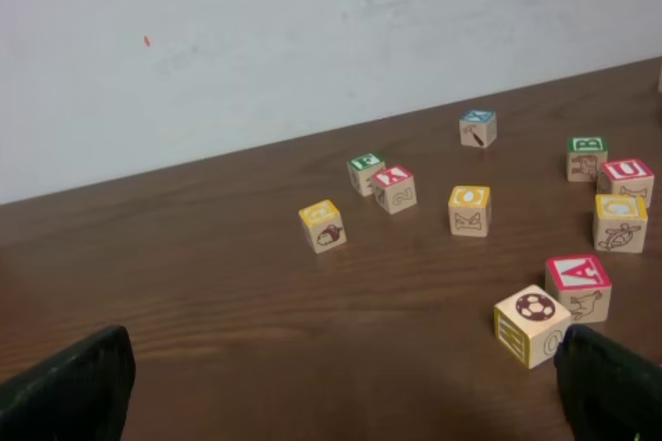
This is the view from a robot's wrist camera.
Along the tool axis, the pale wooden cube located at (622,217) sits beyond the tool tip by 8 inches.
To grasp the pale wooden cube located at (622,217), the jaws have to slide right.
